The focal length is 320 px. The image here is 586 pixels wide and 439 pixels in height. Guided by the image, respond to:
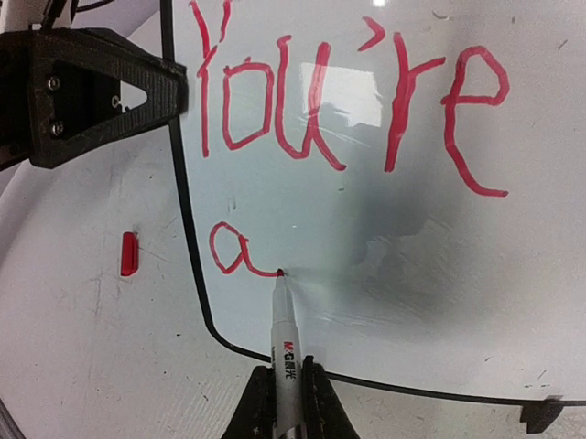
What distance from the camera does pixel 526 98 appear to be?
0.073 m

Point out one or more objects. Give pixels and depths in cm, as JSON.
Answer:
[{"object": "white marker", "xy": [286, 338], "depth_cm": 10.2}, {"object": "red marker cap", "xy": [129, 253], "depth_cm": 26.4}]

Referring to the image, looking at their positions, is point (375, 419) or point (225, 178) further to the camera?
point (375, 419)

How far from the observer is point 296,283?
0.466 ft

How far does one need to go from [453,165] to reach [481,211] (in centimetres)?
2.0

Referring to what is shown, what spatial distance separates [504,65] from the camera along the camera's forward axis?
71 millimetres

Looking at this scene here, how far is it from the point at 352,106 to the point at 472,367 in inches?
5.56

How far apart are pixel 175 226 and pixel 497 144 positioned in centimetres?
25.6

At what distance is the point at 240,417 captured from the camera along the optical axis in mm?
65

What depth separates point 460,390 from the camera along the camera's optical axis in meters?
0.144

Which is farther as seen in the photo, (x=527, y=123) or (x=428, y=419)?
(x=428, y=419)

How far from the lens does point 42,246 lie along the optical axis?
1.018ft

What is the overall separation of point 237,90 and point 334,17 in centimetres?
4.3

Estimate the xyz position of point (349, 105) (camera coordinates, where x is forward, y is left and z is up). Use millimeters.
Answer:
(97, -21, 38)

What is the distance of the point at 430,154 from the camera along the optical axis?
9.4cm

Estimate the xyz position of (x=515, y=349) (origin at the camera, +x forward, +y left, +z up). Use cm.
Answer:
(11.9, -11.4, -6.3)

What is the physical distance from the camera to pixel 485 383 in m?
0.135

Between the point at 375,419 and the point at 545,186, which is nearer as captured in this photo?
the point at 545,186
